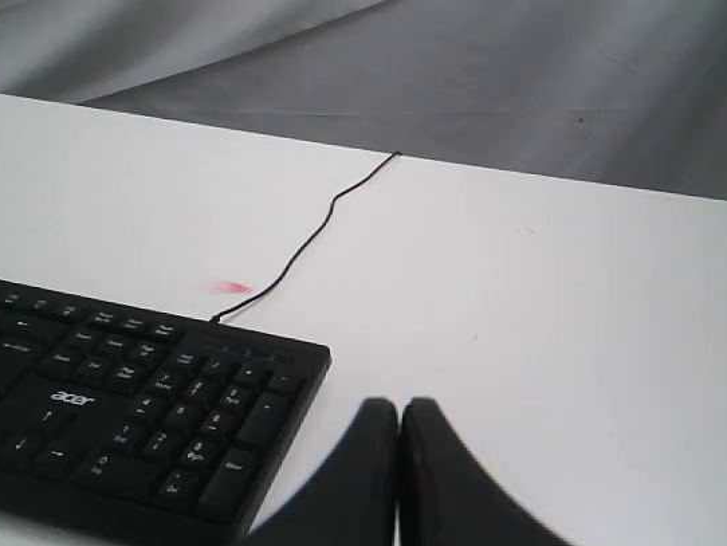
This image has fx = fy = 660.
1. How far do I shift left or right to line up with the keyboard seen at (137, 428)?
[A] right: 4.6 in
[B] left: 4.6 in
B
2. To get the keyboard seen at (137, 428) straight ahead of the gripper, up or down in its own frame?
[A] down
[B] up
A
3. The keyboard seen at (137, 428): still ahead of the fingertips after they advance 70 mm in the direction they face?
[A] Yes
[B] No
A
